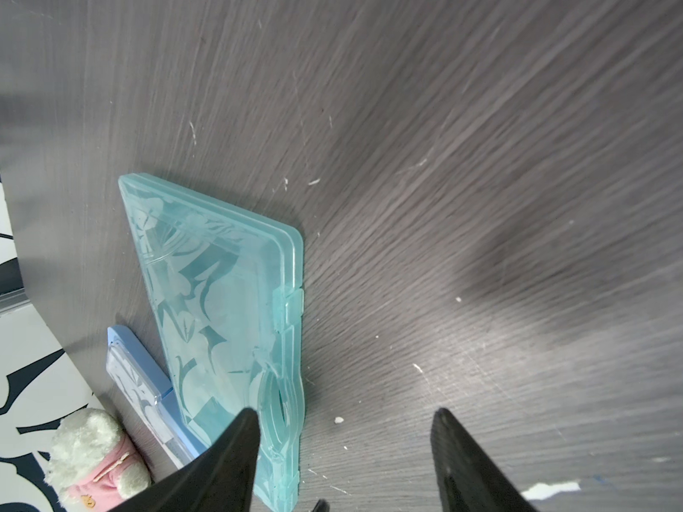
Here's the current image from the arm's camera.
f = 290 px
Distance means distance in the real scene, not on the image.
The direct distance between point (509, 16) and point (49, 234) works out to 23.6in.
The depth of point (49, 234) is 17.3in.
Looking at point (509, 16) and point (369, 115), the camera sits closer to point (509, 16).
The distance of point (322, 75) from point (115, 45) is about 6.4in.
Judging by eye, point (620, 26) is 2.7in from the camera.
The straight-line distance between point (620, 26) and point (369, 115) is 2.9in.
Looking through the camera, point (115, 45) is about 7.4in away.
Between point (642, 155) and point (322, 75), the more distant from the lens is point (322, 75).
